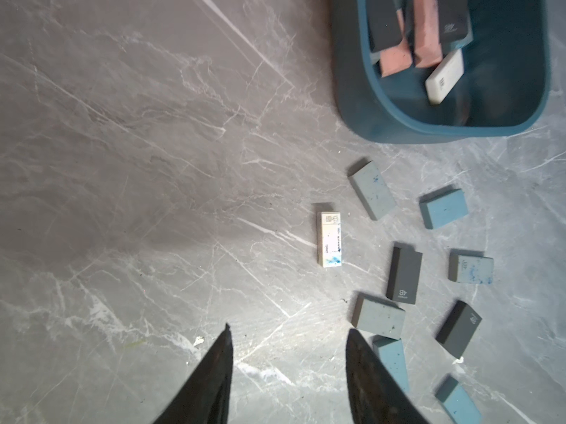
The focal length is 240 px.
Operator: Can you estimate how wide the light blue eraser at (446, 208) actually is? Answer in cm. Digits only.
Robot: 2.6
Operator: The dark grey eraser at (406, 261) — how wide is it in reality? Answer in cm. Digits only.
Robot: 2.7
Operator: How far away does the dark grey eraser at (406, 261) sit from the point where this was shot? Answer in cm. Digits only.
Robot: 21.4
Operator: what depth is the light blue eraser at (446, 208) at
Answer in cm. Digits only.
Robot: 22.6
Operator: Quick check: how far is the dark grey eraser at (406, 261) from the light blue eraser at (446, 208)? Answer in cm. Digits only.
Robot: 6.4
